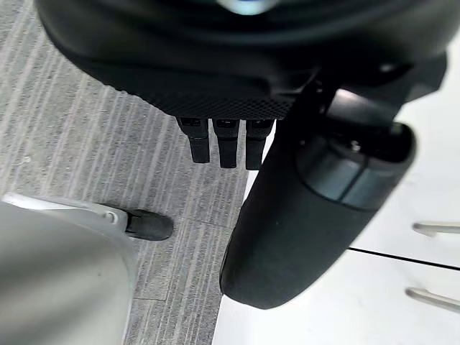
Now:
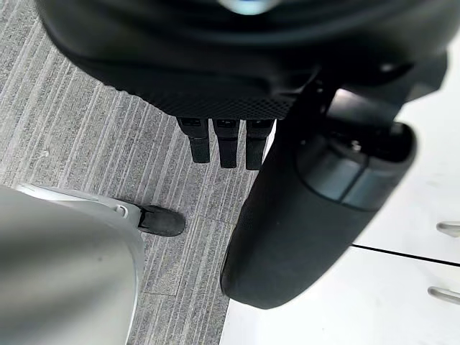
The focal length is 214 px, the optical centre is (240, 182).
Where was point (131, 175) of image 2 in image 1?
[116, 179]
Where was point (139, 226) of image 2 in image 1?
[126, 230]
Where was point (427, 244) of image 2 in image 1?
[404, 244]
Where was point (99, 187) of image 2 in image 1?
[83, 193]
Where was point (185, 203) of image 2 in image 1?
[173, 207]
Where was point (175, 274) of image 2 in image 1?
[164, 278]
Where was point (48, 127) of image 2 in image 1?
[29, 132]
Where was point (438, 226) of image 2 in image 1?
[414, 226]
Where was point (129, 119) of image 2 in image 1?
[113, 123]
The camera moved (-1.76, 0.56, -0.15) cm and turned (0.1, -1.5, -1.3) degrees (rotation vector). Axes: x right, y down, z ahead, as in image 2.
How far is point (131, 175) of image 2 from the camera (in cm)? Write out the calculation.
Match in image 1: (116, 179)
Lens distortion: small
With the camera's turn undone = (116, 179) rotated by (-0.1, 1.5, 1.3) degrees = (123, 177)
Shift in x = 123 - 131 = -8 px, too small to triangulate
Depth by eye: about 54.3 cm
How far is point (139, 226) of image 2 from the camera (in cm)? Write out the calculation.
Match in image 1: (126, 230)
Lens distortion: small
With the camera's turn undone = (126, 230) rotated by (-0.1, 1.5, 1.3) degrees = (132, 227)
Shift in x = 132 - 139 = -7 px, too small to triangulate
Depth by eye: about 50.8 cm
